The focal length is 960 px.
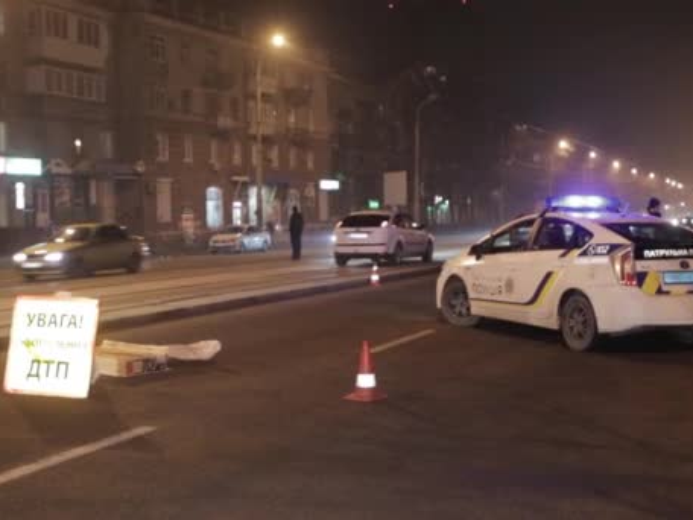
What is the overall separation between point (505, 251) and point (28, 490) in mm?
7872

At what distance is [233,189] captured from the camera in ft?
214

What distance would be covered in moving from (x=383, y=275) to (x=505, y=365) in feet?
44.3

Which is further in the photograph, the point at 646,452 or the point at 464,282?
the point at 464,282

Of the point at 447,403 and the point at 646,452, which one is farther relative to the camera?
the point at 447,403

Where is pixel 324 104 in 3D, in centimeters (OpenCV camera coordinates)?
(-171, -1216, 7495)

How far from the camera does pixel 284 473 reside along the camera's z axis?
20.1 ft

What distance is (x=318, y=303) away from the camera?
17.8 meters

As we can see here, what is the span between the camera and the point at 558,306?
11.4m

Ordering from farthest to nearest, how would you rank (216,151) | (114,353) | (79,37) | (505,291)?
(216,151), (79,37), (505,291), (114,353)

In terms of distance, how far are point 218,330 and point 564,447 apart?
7768 mm

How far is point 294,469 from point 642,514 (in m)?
2.22

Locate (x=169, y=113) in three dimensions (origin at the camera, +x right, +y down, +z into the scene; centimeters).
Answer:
(-1077, -893, 5886)

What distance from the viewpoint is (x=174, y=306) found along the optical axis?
52.4 ft

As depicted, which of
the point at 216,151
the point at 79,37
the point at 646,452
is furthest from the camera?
the point at 216,151

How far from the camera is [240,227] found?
1782 inches

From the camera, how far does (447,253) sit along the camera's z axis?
39.7 metres

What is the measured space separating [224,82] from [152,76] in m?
6.30

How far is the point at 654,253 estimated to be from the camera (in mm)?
10504

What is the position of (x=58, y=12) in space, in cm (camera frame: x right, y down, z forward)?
(-1510, -1296, 5098)

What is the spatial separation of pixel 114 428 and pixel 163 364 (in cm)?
268

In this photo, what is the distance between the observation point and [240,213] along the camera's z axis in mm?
66184

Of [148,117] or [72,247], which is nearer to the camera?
[72,247]
